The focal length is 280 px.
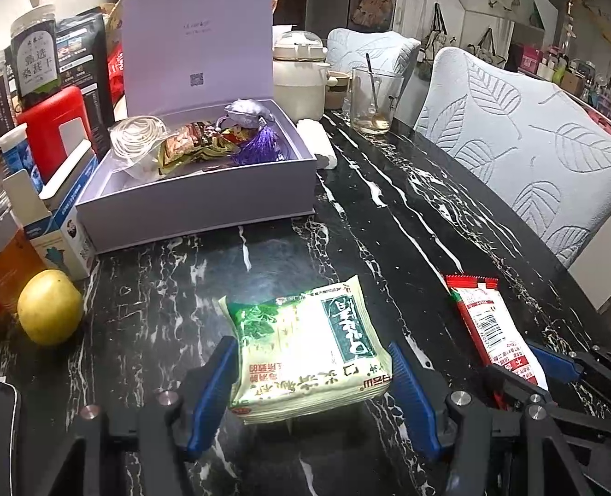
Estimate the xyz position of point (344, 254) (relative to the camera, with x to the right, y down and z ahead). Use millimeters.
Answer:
(33, 5, 236)

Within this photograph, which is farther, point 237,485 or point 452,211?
point 452,211

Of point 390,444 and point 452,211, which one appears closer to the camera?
point 390,444

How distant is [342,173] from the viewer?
13.20 inches

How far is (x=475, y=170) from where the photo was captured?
427 mm

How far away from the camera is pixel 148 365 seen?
0.505 feet

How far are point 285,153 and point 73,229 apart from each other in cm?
23.5

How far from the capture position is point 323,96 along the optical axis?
0.424m

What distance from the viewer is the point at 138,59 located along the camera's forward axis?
0.287 metres

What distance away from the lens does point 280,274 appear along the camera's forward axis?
217mm

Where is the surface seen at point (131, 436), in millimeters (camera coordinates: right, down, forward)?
(-52, 54, 58)

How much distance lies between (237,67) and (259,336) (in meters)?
0.387

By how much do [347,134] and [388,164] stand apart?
0.110 m

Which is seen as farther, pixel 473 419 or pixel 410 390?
pixel 410 390

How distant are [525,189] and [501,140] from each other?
100 millimetres

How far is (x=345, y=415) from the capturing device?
5.57 inches

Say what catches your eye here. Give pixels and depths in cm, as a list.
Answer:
- green snack packet (306,349): 11.2 cm
- open lilac box (202,197): 22.6 cm

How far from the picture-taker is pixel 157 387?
0.473 ft
